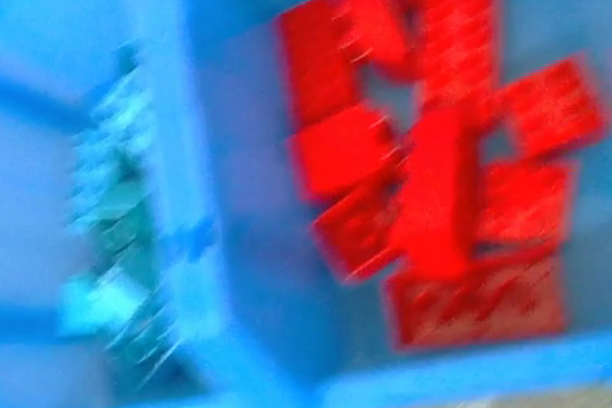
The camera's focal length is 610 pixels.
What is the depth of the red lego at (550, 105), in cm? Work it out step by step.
Physical span ≈ 3.3 cm
Edge pixels: (536, 73), (569, 148)
Span in pixels = √((569 − 536)² + (148 − 73)²) = 82 px
Distance from the camera = focal length × physical span ÷ span in pixels = 610 × 3.3 ÷ 82 = 24.5 cm
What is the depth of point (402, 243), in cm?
22.9
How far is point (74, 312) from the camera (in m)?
0.33
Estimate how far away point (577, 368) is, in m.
0.19
